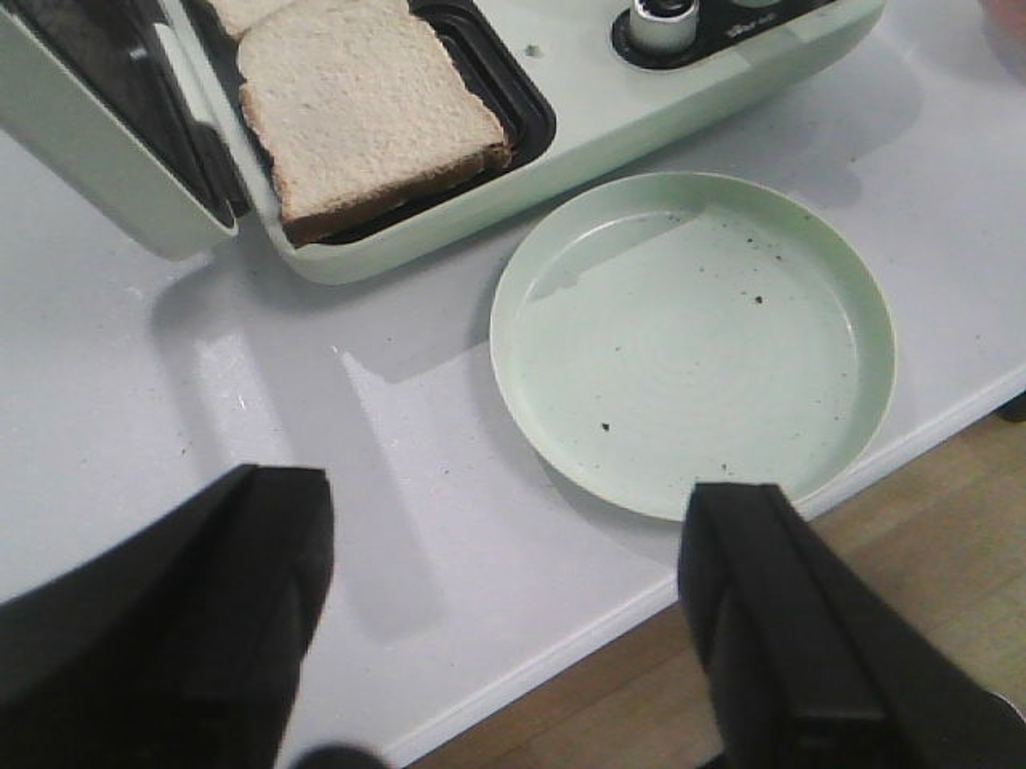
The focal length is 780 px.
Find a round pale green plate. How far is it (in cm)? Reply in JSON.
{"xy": [690, 329], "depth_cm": 38.3}
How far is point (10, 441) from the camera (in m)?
0.38
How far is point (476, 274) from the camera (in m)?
0.41
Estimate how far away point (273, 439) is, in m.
0.38
